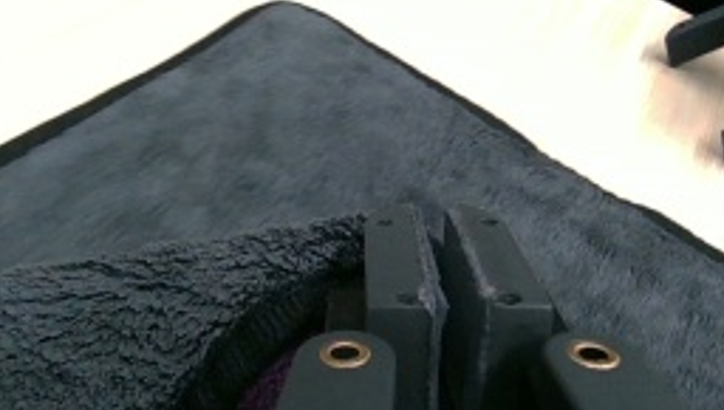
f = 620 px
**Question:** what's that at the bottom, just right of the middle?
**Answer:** gripper jaws

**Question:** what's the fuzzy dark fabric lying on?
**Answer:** a pale, light-coloured surface

**Question:** depth from camera for the point @ (244,131)
**Answer:** 229 mm

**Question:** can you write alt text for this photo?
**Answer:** a robot gripper reaches over a fuzzy dark grey cloth spread on a pale surface.

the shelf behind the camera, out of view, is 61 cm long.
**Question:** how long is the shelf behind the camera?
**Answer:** it's 61 cm long.

